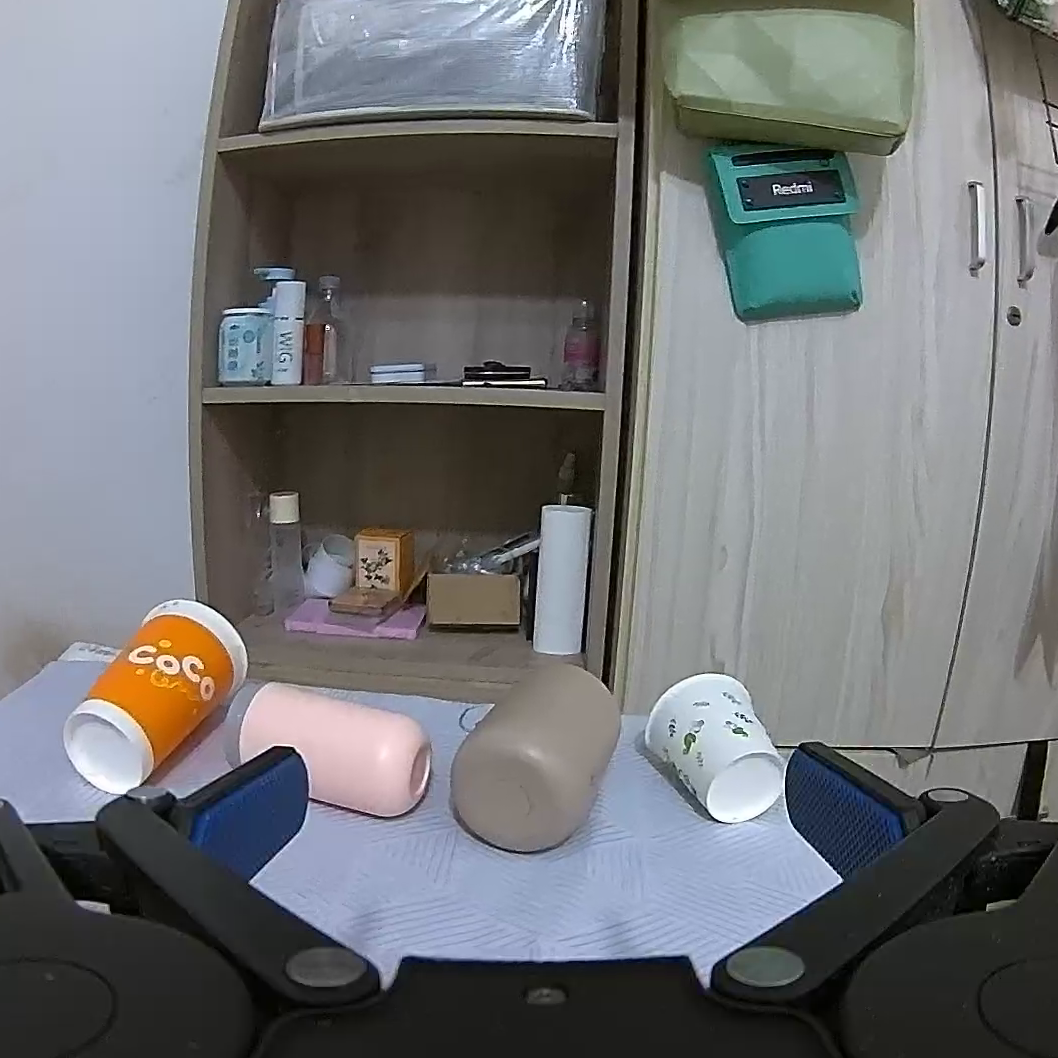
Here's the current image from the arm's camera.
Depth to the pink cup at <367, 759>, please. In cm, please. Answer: About 38.0 cm from the camera.
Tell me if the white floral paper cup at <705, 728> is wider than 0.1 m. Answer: No.
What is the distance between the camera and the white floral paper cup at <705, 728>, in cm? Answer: 42.0 cm or so.
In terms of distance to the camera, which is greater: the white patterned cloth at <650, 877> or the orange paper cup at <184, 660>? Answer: The orange paper cup is further.
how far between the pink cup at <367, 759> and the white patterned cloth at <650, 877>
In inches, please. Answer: Roughly 6.3 in.
